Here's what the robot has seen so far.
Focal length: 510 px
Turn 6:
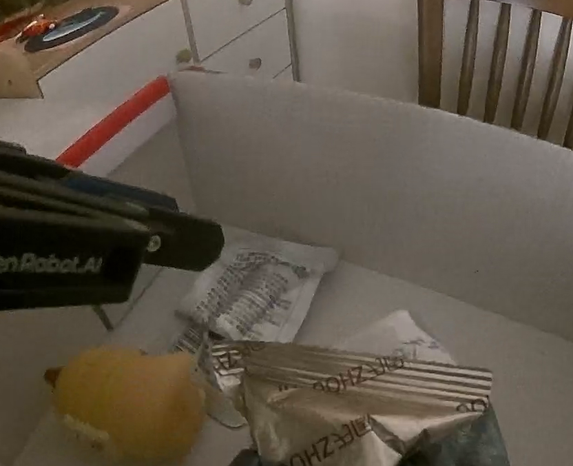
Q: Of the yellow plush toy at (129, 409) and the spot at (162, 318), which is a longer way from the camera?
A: the spot at (162, 318)
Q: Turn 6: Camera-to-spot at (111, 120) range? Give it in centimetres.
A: 24.8 cm
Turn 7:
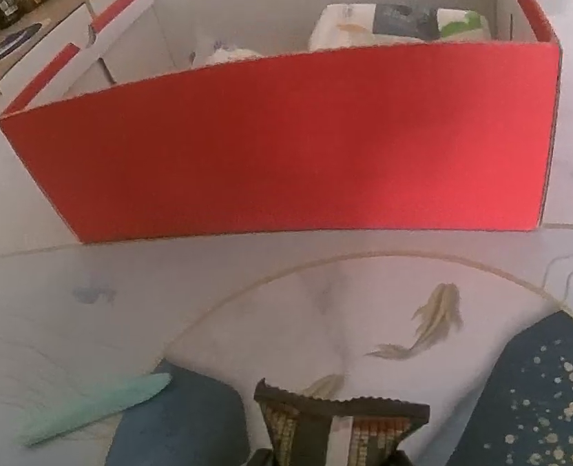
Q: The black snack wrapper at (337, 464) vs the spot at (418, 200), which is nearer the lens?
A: the black snack wrapper at (337, 464)
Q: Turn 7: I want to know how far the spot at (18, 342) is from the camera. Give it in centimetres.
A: 28.1 cm
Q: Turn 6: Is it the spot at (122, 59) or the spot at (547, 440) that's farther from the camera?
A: the spot at (122, 59)
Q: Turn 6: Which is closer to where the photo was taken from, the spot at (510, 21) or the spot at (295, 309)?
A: the spot at (295, 309)
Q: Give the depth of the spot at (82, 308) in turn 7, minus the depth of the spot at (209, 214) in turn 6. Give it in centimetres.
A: -4.9 cm
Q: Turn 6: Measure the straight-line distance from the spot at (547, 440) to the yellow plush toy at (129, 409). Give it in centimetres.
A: 18.9 cm
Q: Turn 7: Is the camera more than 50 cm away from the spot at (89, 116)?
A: no
